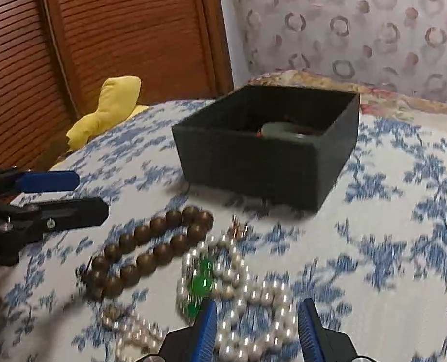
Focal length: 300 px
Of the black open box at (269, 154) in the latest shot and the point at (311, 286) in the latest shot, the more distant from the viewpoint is the black open box at (269, 154) in the latest shot.
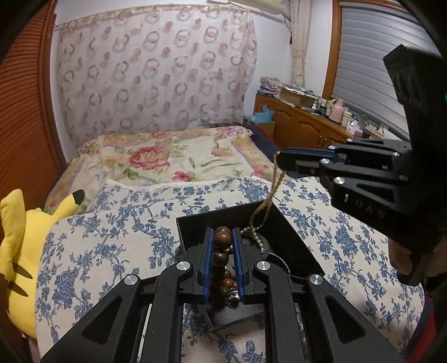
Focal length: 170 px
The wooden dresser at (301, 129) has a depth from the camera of 1.455 meters.
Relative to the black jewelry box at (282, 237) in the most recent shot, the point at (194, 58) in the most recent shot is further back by 1.229 meters.
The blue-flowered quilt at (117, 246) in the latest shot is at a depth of 0.207 meters.
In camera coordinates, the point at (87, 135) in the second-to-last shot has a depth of 0.656 meters.
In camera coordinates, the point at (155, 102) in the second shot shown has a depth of 1.606 meters.
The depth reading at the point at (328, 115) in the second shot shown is 1.373 meters.
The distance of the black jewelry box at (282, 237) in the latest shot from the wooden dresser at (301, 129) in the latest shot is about 1.559 meters.
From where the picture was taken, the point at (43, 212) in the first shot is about 0.144 meters away.
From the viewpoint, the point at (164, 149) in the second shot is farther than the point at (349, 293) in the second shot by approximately 0.851 meters.
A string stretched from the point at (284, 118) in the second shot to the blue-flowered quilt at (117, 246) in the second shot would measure 1.843 meters.
